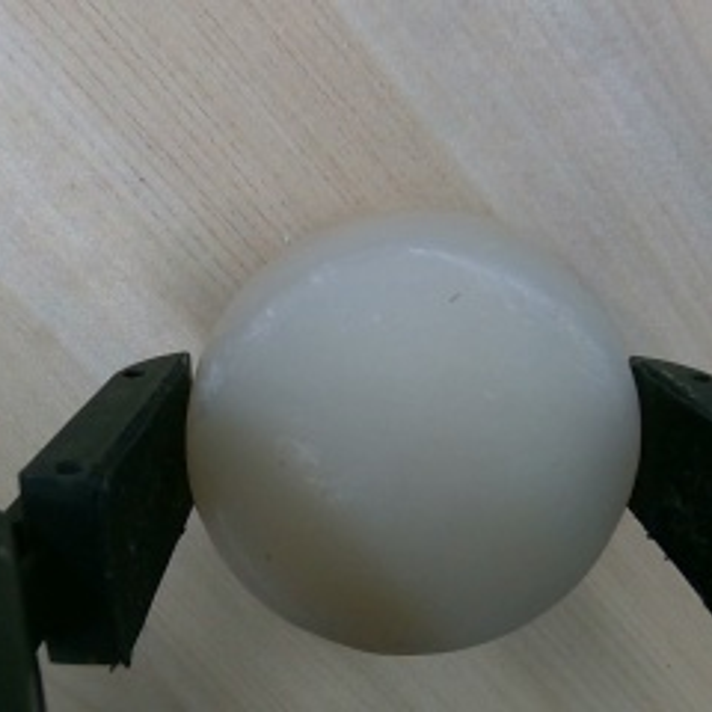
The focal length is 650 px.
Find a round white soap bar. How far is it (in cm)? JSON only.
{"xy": [413, 410], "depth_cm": 7.7}
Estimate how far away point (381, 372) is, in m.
0.077
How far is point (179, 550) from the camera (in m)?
0.137
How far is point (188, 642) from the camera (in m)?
0.143
